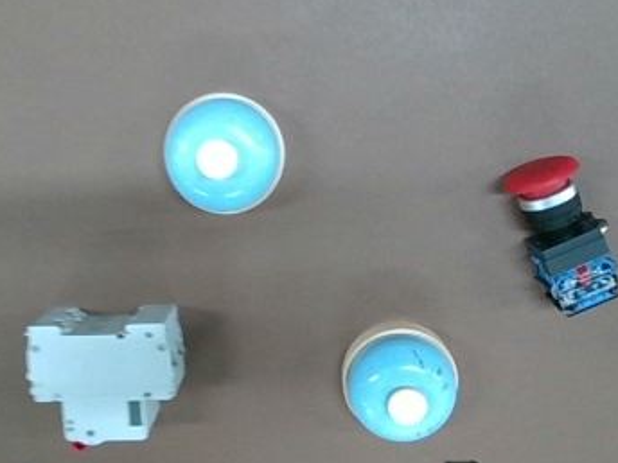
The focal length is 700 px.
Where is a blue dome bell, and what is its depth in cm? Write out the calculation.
Location: (397, 384)
Opposite edges: (342, 383), (459, 383)
Size in the image = 459 − 342 = 117 px
Actual size ≈ 6.2 cm
Distance from the camera = focal length × actual size / size in the image = 700 × 6.2 / 117 = 37.1 cm
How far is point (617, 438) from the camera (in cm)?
40.2
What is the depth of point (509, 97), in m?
0.368
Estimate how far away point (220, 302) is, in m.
0.394
